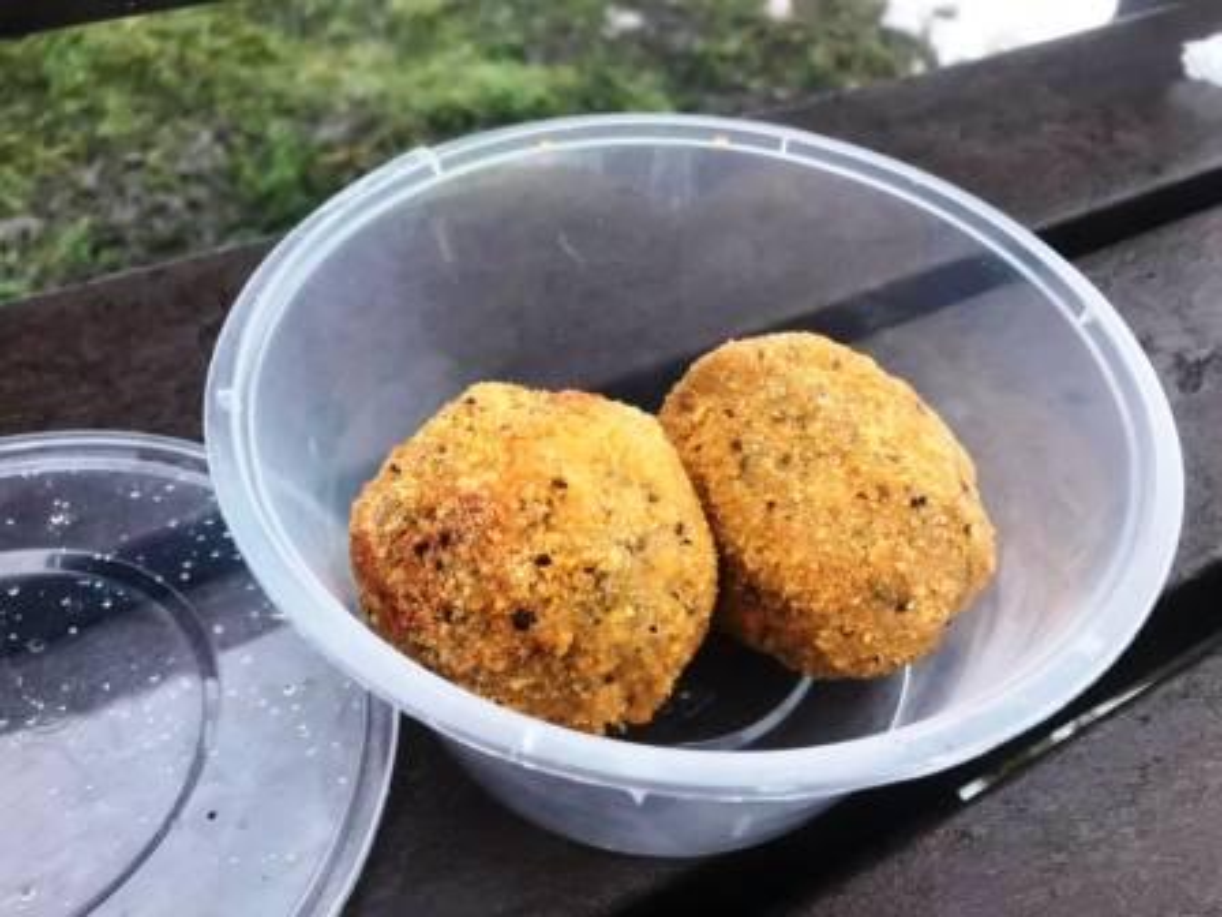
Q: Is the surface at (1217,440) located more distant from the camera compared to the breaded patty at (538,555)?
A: yes
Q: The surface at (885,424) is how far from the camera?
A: around 0.273m
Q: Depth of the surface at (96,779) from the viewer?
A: around 0.265m
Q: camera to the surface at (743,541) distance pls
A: around 0.267m
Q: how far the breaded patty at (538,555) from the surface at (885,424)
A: around 0.052m
